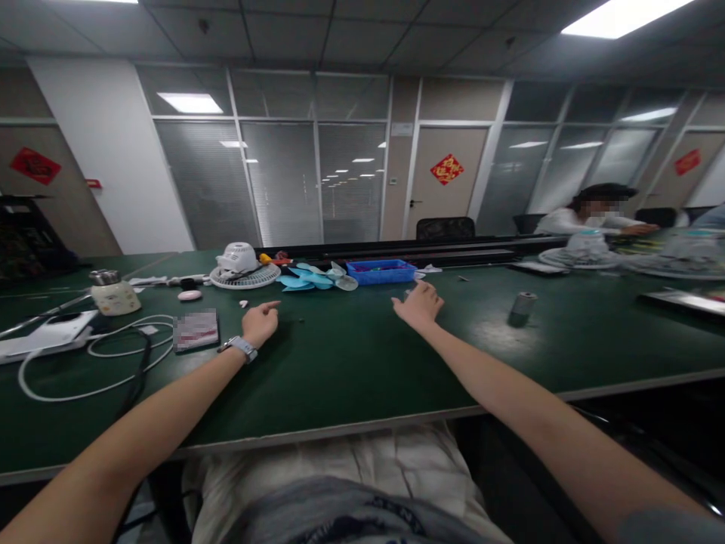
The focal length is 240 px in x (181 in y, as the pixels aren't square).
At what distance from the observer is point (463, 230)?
1.80 meters

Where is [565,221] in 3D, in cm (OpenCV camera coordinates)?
(139.0, -46.2, 189.4)

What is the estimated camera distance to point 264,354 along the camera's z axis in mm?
374

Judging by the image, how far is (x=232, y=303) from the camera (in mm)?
598

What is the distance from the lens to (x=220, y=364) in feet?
0.94

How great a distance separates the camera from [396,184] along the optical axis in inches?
126.97

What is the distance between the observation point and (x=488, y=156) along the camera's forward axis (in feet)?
10.83

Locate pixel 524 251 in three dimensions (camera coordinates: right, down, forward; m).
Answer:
(0.714, -0.122, 1.190)

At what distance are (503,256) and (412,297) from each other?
0.70 m

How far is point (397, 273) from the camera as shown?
0.75 metres

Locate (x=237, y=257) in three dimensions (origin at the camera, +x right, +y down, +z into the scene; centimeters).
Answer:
(-35.7, -5.6, 63.6)

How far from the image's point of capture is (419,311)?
0.46 metres

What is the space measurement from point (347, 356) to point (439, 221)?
5.018 feet

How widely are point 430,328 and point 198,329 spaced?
1.452 ft

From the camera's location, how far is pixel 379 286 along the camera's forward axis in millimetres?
732
